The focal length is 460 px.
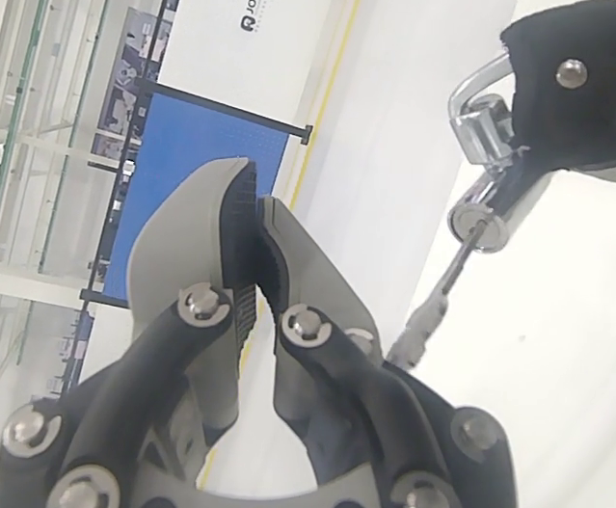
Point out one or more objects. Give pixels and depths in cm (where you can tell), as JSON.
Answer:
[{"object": "thin metal rod", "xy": [457, 264]}, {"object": "lock", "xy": [482, 129], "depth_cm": 14.6}]

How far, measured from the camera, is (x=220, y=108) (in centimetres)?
296.7

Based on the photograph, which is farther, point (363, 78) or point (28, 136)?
point (28, 136)

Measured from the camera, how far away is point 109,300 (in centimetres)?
309.6

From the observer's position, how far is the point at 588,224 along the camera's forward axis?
0.441 metres

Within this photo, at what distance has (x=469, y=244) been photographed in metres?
0.151

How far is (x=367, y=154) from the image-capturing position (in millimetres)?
2299

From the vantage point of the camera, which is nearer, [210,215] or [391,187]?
[210,215]

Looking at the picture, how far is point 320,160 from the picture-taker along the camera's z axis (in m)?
2.857

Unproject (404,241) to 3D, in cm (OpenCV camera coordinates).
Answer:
(37.6, -5.2, 187.1)

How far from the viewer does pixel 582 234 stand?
444 mm

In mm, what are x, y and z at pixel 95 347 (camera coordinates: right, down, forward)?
(-1500, 671, 3200)

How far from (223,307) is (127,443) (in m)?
0.032

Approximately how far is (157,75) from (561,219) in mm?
2888

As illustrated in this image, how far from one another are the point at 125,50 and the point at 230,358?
4684mm

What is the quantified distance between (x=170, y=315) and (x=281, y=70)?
315.2 cm

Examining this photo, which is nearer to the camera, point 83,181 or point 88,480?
point 88,480

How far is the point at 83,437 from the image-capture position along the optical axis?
7.0 cm
